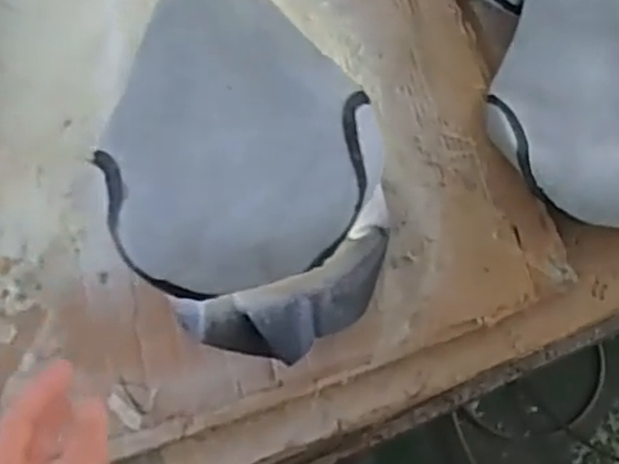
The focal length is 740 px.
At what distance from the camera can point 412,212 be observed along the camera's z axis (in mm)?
701

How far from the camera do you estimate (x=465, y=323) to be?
2.177 ft

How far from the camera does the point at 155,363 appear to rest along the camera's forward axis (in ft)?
2.424

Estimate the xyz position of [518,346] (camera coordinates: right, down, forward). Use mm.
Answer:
(196, 109, 679)

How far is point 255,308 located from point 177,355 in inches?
4.99

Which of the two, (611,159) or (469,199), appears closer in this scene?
(611,159)

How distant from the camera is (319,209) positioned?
1.793 ft

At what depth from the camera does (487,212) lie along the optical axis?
0.685 metres

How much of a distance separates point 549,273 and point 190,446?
0.362 metres

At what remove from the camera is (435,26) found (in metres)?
0.761

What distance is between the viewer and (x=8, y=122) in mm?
827

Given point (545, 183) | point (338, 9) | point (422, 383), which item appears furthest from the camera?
point (338, 9)

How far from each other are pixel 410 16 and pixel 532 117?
0.593 ft

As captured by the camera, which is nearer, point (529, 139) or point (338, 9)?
point (529, 139)

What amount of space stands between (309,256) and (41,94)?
0.402 m

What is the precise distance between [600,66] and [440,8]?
0.182 metres

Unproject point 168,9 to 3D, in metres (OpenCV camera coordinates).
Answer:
(-0.111, -0.191, 0.699)

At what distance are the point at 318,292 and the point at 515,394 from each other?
0.863 m

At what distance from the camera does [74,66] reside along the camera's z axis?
0.817m

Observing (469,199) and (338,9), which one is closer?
(469,199)

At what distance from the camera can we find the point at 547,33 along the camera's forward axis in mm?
695

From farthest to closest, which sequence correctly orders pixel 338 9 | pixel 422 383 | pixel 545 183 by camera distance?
pixel 338 9 → pixel 422 383 → pixel 545 183

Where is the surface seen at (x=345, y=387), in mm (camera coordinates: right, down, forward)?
(37, 144, 704)
